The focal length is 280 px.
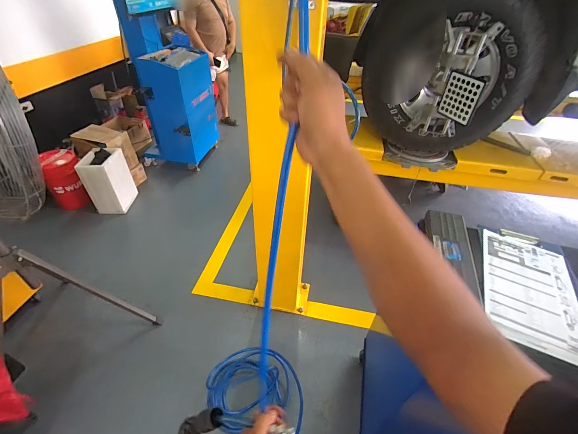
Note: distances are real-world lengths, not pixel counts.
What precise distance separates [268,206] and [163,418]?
123.9 cm

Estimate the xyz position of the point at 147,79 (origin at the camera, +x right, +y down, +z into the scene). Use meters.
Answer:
(-1.124, -1.093, 2.251)

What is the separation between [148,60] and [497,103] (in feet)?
7.562

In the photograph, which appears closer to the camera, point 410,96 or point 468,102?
point 468,102

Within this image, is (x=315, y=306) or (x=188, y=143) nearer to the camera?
(x=315, y=306)

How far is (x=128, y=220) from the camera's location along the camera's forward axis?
229.5 cm

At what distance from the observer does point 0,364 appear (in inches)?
44.53

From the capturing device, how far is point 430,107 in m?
1.337

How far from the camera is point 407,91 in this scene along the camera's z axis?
4.595 ft

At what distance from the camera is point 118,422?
1409mm

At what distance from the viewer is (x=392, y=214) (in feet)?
1.029

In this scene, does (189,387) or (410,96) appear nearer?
(410,96)

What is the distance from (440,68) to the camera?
1254 mm

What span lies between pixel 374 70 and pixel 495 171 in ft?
2.844

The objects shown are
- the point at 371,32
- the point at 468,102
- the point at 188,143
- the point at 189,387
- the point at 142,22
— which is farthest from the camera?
the point at 188,143

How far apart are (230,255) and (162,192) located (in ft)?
3.744

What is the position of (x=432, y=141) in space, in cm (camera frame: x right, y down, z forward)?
(76.8, -40.3, 151.2)

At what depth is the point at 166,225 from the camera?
8.104ft

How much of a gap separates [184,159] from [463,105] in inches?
90.08

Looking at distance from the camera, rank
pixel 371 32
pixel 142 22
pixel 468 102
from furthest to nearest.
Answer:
pixel 142 22 > pixel 371 32 > pixel 468 102

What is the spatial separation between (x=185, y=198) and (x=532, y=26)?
8.649 ft

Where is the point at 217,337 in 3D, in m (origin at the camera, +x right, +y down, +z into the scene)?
(-0.431, 0.720, 1.695)

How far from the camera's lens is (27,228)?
6.144 feet
